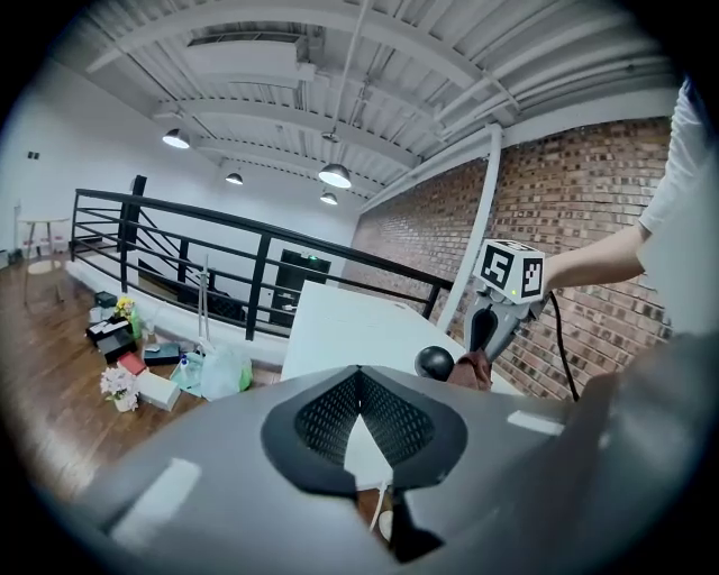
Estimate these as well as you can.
**Question:** which one is more distant the spot at (392,282) or the spot at (217,175)
**Answer:** The spot at (217,175) sits farther back.

**Question:** hey which is further back, the spot at (455,211) or the spot at (273,294)
**Answer:** Farther: the spot at (273,294)

**Question:** Work out which of the spot at (306,145) and the spot at (453,244) is closer to the camera.
**Answer:** The spot at (453,244) is closer.

**Question:** How far off is the spot at (478,367) from whoever took this picture?
**Answer:** 20 cm from the camera.

